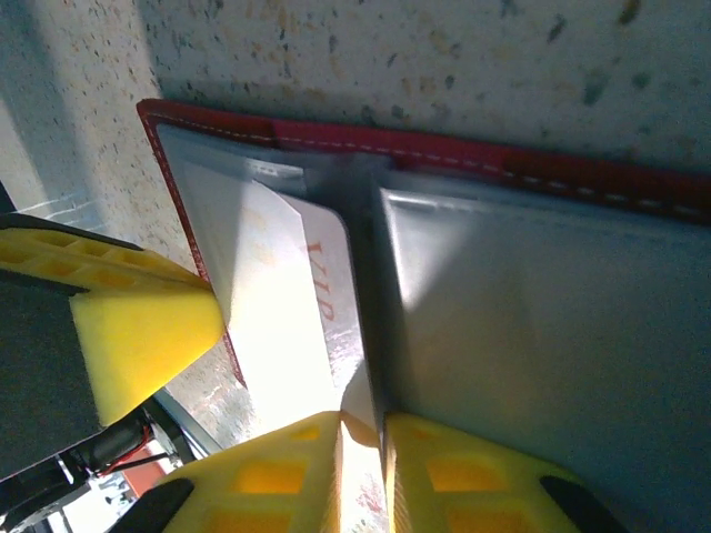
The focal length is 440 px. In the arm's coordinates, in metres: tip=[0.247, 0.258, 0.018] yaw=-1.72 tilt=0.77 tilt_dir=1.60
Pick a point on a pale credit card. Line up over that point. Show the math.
Pale credit card: pixel (278, 289)
Spot straight below the gripper: (375, 422)
Gap right in the picture ≈ -0.032 m
Gap up in the picture ≈ 0.019 m
Picture right, in the arm's axes = (cos(yaw), sin(yaw)) = (cos(-1.72), sin(-1.72)) = (-0.149, -0.989)
Picture up, in the arm's axes = (-sin(yaw), cos(yaw)) = (0.989, -0.149)
Move = gap right × picture right + gap up × picture up = -0.032 × (-0.149, -0.989) + 0.019 × (0.989, -0.149) = (0.024, 0.029) m
Goal = tip + move = (0.247, 0.258) + (0.024, 0.029) = (0.271, 0.287) m
Distance to move = √(0.024² + 0.029²) = 0.038 m
Lined up to begin with (within 0.02 m)? 0.038 ≥ 0.02, so no
